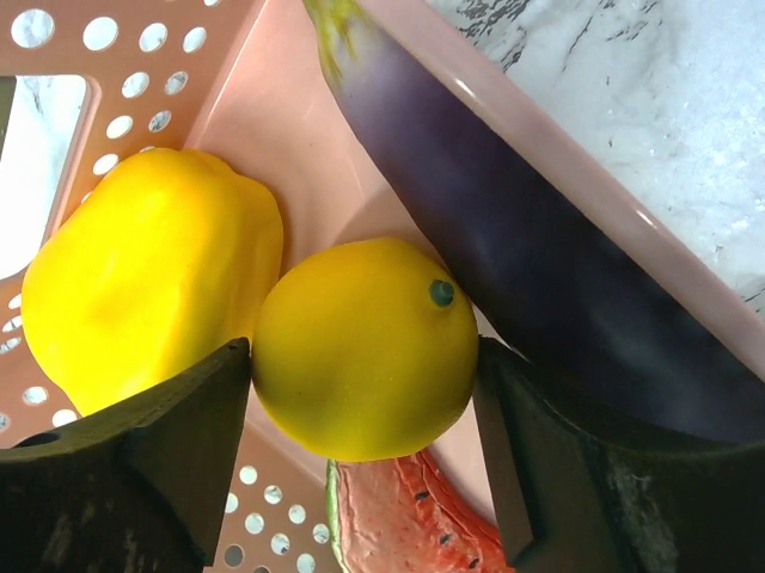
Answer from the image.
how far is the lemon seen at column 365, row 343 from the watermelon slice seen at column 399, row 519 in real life 11.7 cm
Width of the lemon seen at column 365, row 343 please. That'd be about 6.2 cm.
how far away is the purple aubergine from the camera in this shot It's 11.2 cm away.
